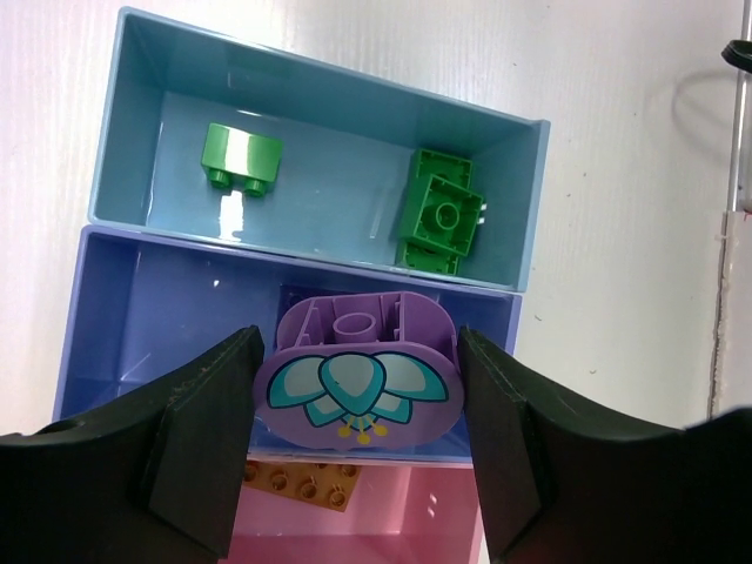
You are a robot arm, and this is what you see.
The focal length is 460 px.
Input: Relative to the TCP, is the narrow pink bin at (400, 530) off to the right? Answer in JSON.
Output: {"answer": true}
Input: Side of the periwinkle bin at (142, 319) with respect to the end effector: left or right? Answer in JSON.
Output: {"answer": "left"}
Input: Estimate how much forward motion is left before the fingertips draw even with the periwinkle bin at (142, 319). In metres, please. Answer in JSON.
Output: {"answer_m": 0.046}
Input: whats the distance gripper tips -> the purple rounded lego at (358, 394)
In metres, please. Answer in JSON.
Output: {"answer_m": 0.022}
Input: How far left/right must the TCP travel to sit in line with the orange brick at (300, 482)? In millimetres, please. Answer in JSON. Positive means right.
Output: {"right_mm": -35}
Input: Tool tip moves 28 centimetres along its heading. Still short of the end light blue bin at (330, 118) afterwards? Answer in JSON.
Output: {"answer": false}
